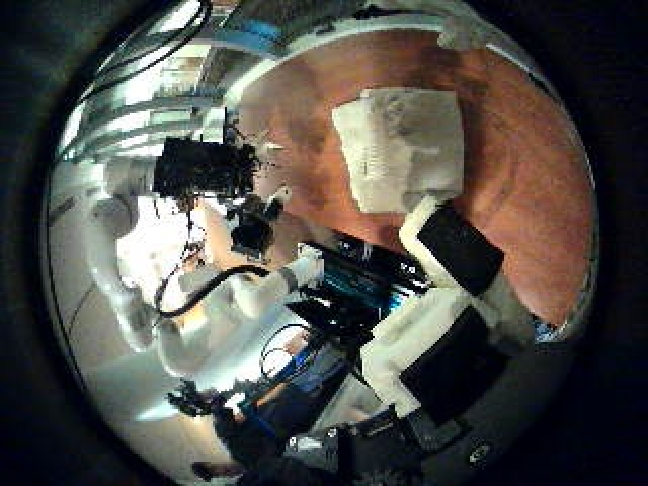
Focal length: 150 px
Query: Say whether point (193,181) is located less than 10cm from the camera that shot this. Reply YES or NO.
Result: NO.
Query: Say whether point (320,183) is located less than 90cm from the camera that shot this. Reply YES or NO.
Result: YES.
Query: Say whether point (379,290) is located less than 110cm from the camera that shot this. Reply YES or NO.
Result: YES.
